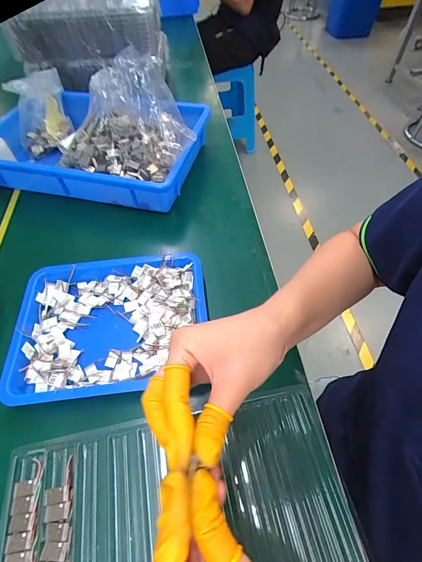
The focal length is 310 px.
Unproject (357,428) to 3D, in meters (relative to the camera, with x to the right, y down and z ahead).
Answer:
(0.146, 0.147, 0.304)

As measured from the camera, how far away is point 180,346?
0.21m

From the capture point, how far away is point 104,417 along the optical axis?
0.33m

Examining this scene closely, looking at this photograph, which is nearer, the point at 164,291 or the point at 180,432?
the point at 180,432

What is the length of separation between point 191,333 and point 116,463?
0.552 ft

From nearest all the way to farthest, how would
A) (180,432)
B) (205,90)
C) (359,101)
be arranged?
(180,432) → (205,90) → (359,101)

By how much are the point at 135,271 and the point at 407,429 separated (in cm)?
32.3

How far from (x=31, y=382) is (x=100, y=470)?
0.12 metres

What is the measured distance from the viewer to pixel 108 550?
251mm

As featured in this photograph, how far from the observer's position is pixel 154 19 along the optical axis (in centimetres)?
64.0

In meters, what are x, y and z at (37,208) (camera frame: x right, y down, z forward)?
(-0.291, -0.123, 0.516)

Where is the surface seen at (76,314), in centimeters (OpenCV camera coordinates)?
(-16.5, 4.1, 37.6)

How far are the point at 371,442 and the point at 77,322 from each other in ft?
1.09

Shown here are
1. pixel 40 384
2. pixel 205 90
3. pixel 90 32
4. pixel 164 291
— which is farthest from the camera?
pixel 205 90

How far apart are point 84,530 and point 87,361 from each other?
150 millimetres

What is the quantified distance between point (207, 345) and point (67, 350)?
0.21 m

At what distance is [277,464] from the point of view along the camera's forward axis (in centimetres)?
28.8

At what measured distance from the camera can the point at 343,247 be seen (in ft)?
1.13

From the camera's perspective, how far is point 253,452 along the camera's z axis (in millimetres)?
294

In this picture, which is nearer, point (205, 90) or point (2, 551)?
point (2, 551)

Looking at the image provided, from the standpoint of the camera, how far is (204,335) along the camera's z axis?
8.45 inches

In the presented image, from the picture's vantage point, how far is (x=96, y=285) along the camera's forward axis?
0.40 m

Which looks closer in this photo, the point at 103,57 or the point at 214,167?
the point at 214,167
